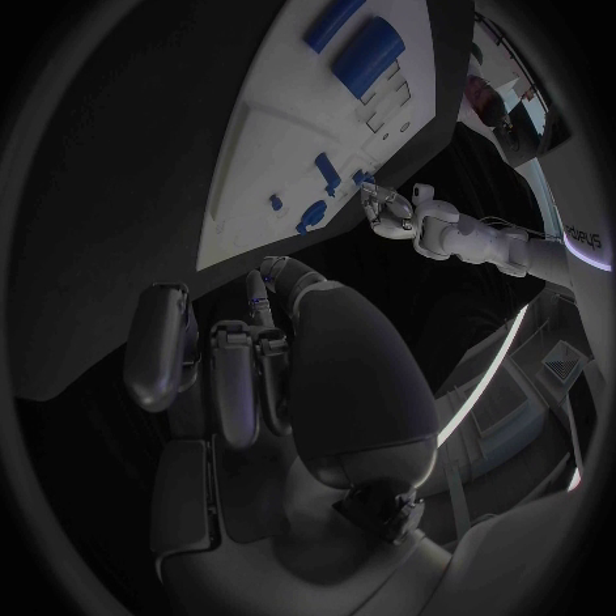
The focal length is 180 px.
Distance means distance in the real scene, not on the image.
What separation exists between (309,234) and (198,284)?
31.8 centimetres

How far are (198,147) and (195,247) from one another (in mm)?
124

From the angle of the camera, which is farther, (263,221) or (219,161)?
(263,221)

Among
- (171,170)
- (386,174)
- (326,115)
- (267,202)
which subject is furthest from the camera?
(386,174)

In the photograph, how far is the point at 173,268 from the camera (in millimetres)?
192

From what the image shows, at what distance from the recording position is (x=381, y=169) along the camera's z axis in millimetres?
367

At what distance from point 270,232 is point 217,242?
114mm

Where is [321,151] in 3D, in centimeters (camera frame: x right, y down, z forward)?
(1.7, -15.0, 17.8)

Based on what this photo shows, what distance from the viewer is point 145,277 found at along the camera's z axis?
0.16 metres

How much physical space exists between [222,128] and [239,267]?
26.9 cm

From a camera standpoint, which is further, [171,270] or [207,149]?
[171,270]

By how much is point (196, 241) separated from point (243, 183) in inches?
3.77

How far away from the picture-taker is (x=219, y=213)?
15.5 cm

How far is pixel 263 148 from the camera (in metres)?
0.13

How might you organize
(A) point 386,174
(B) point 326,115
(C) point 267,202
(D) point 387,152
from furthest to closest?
(A) point 386,174 → (D) point 387,152 → (C) point 267,202 → (B) point 326,115

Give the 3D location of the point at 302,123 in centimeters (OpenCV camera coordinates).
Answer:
(-0.4, -14.5, 13.6)

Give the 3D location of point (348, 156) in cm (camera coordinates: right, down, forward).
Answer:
(6.7, -19.7, 24.1)

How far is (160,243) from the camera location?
0.14 metres

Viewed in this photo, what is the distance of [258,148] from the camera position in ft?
0.40

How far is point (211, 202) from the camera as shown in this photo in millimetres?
150

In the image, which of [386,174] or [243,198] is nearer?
[243,198]

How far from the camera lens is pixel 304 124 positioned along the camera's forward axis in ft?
0.45

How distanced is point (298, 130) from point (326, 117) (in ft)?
0.15
